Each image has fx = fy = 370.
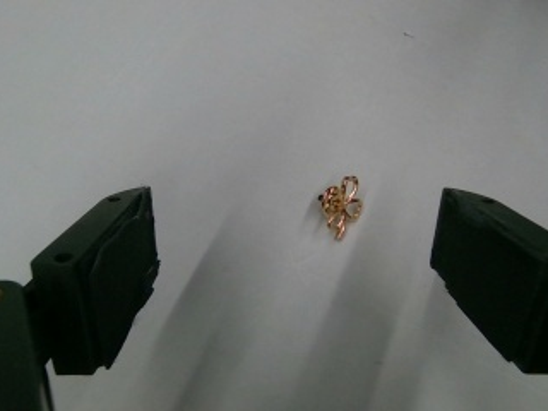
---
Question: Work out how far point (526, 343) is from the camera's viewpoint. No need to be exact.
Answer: 0.07 meters

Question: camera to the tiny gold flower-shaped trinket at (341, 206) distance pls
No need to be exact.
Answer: 0.13 meters

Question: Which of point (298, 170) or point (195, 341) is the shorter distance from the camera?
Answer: point (195, 341)

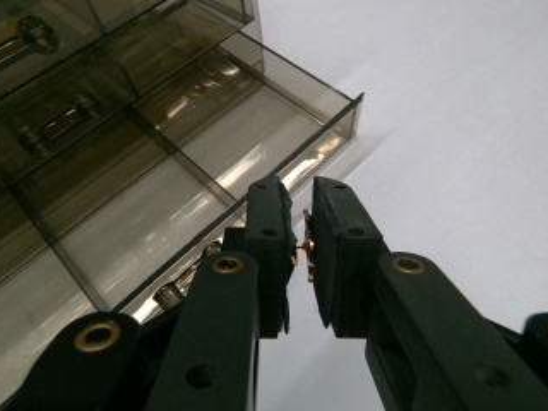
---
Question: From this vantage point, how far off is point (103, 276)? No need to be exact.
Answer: 0.17 meters

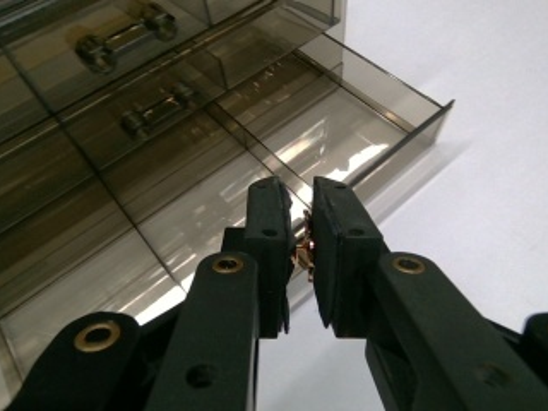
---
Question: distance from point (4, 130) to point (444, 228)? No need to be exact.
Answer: 0.18 meters

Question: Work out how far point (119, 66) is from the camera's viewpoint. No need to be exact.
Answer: 0.13 meters

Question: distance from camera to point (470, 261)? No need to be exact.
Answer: 0.17 meters

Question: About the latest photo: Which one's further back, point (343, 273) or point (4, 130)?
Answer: point (4, 130)

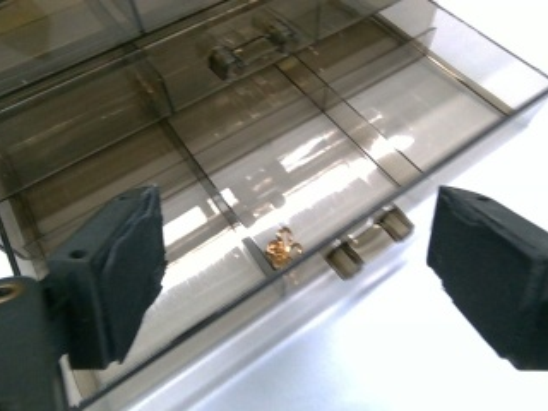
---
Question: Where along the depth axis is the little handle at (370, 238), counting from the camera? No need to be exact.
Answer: 0.14 meters

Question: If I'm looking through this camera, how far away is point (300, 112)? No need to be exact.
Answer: 0.19 meters

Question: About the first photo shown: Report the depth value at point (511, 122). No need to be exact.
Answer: 0.15 meters

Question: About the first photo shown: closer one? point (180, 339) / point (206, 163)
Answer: point (180, 339)

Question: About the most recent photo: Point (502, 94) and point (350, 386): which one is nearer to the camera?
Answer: point (350, 386)

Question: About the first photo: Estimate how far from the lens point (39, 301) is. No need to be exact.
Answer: 0.06 meters

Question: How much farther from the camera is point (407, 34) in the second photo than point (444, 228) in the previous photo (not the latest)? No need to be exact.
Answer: 0.07 meters

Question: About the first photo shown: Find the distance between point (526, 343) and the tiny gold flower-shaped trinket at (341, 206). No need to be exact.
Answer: 0.07 meters

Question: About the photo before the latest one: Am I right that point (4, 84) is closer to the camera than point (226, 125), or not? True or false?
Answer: true

